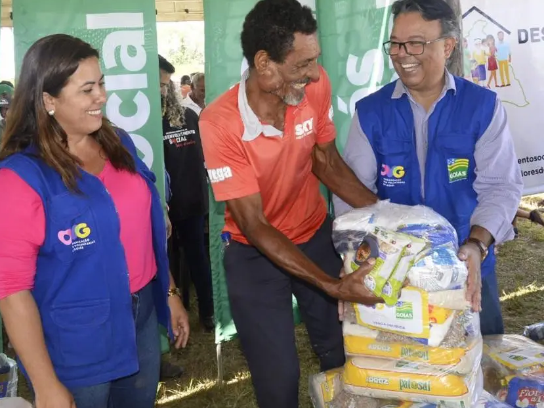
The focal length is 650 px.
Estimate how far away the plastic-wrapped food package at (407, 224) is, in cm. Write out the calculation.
Edge pixels: (333, 244), (464, 264)
Actual size ≈ 38.5 cm
Size in the image = √((464 − 333)² + (264 − 244)²) = 133 px
Distance from the camera = focal length × actual size ÷ size in the image = 650 × 38.5 ÷ 133 = 188.2 cm
